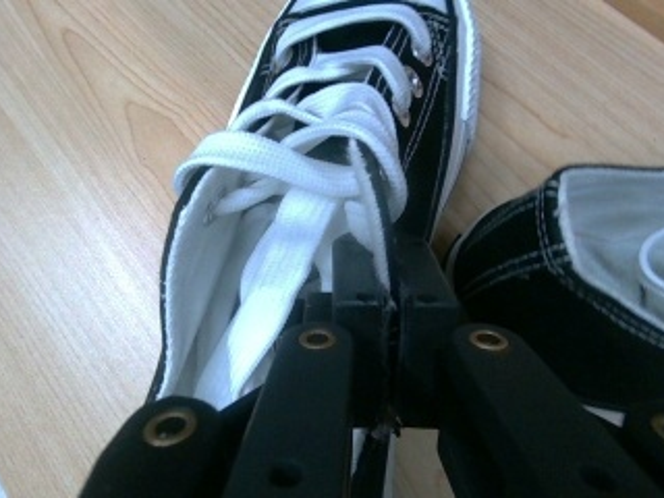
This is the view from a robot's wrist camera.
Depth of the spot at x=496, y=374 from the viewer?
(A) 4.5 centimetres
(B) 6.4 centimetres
B

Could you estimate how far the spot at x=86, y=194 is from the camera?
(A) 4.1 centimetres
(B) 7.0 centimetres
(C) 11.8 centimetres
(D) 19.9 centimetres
D

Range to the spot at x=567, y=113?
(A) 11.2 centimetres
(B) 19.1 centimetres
B

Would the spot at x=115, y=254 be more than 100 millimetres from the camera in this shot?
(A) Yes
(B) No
A

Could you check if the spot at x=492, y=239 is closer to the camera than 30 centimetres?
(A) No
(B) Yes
B

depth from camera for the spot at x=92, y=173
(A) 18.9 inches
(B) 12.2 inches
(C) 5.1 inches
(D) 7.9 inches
D

